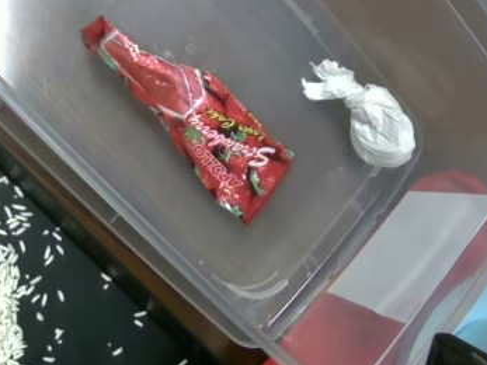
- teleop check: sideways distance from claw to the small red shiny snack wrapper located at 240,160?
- 1.9 cm to the right
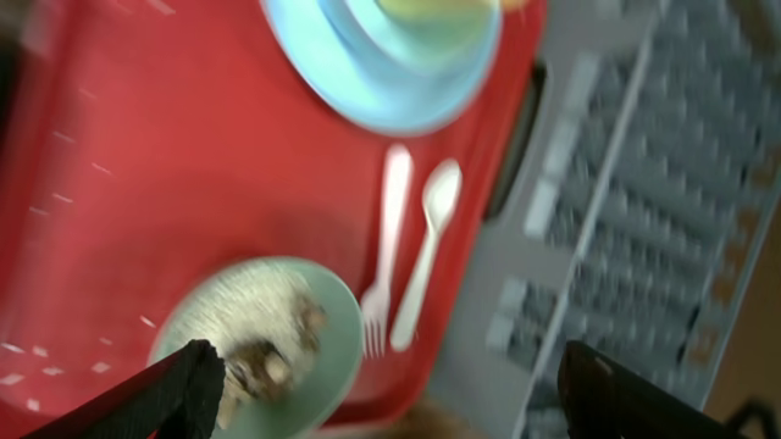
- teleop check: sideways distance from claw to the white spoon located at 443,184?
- 4.3 cm to the right
